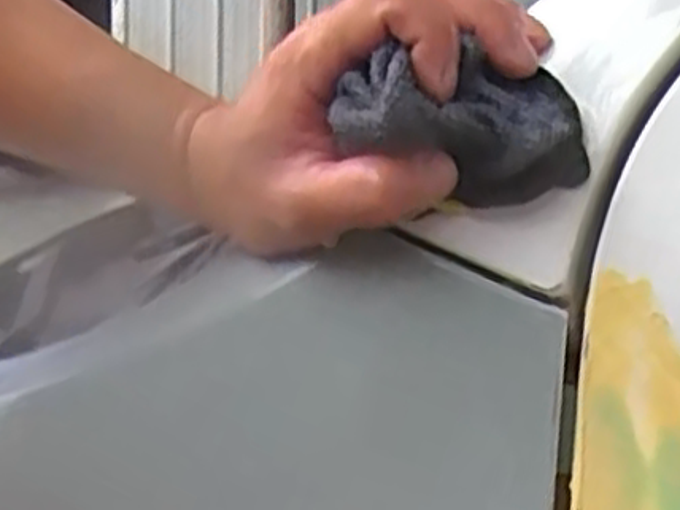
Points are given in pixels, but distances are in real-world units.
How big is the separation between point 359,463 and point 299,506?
2.6 centimetres

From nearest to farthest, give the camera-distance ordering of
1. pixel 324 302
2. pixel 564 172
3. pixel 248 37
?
pixel 564 172 < pixel 324 302 < pixel 248 37

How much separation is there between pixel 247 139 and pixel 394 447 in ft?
0.377

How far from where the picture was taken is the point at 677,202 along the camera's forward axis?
1.087 feet

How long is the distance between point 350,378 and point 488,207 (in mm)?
76

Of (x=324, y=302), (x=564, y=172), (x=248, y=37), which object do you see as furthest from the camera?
(x=248, y=37)

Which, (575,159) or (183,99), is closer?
(575,159)

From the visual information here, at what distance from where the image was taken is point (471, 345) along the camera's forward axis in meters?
0.351

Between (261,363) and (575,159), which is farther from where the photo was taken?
(261,363)

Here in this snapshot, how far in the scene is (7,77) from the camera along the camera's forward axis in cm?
39.8

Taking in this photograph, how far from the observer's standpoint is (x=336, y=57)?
1.105 feet

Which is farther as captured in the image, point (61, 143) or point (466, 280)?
point (61, 143)

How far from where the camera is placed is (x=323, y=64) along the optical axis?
338 millimetres

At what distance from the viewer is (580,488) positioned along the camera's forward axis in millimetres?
334

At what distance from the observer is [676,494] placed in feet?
1.064

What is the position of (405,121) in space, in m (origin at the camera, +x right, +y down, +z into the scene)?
(0.020, -0.041, 0.323)

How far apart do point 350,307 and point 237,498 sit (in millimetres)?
77

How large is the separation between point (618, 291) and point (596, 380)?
0.030 metres

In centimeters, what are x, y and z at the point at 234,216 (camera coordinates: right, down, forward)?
(-3.6, -1.3, 37.6)

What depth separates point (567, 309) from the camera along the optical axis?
0.344m

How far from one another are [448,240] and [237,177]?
0.246 feet

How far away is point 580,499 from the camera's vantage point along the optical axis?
0.333m

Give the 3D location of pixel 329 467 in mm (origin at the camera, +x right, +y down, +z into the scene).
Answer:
(-3, 73, 366)
